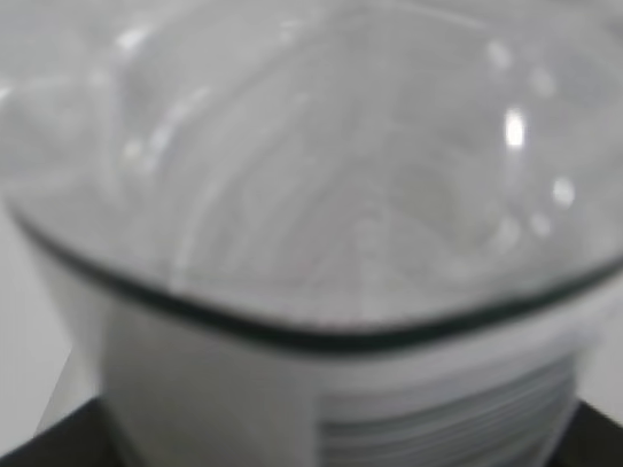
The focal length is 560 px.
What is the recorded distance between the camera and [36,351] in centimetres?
44.9

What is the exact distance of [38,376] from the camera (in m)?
0.456

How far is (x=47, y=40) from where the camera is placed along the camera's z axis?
301 mm

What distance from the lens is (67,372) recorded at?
478 millimetres

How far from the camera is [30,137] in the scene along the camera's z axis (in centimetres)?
28.8

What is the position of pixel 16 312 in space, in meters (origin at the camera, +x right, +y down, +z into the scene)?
(-0.213, 0.057, 0.421)

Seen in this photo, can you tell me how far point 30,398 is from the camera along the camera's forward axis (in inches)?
17.80

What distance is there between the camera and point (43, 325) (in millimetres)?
451

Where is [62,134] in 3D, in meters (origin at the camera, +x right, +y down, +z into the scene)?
(-0.126, -0.050, 0.291)

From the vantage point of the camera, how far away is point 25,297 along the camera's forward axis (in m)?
0.428

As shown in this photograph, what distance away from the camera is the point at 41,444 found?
75 millimetres

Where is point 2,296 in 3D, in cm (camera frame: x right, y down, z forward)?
(-21.5, 4.4, 40.6)
